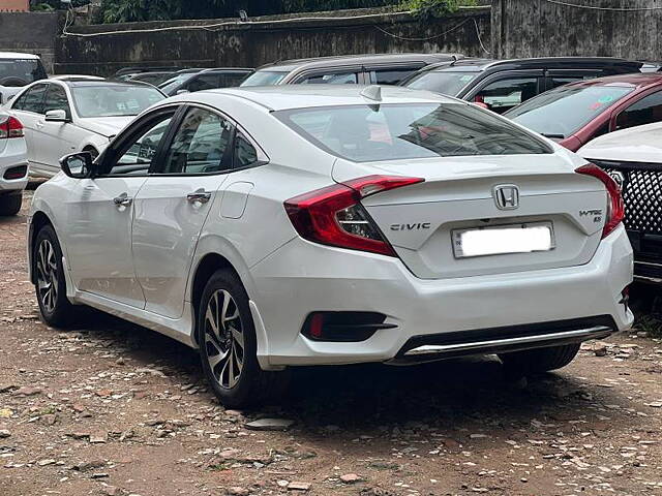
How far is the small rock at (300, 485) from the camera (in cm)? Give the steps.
Opposite edges: (287, 485), (311, 487)
Actual span ≈ 9.2 cm
Span in pixels = √((311 - 287)² + (487 - 485)²) = 24 px
Focal length ≈ 1260 px
Distance from the camera = focal length · actual span / span in pixels = 1260 · 9.2 / 24 = 483.0 cm
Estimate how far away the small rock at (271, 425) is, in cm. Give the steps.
Opposite edges: (245, 424), (293, 424)
Actual span ≈ 21.8 cm
Span in pixels = 293 - 245 = 48 px
Distance from the camera = focal length · actual span / span in pixels = 1260 · 21.8 / 48 = 572.2 cm
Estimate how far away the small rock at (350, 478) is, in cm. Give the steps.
Opposite edges: (340, 479), (361, 477)
Actual span ≈ 8.2 cm
Span in pixels = √((361 - 340)² + (479 - 477)²) = 21 px
Distance from the camera = focal length · actual span / span in pixels = 1260 · 8.2 / 21 = 492.0 cm
